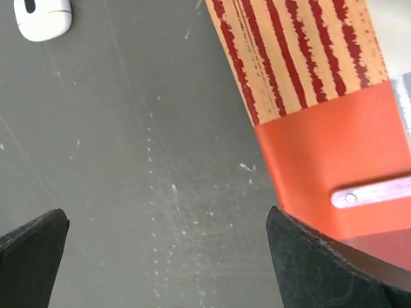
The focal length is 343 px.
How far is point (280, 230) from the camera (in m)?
0.132
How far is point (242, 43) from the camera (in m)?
0.221
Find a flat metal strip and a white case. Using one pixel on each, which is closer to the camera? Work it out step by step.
Flat metal strip: at (392, 190), depth ≈ 20.5 cm
White case: at (43, 10), depth ≈ 27.2 cm
Comparison: 20.5 < 27.2
Answer: flat metal strip
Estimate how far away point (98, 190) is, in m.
0.325
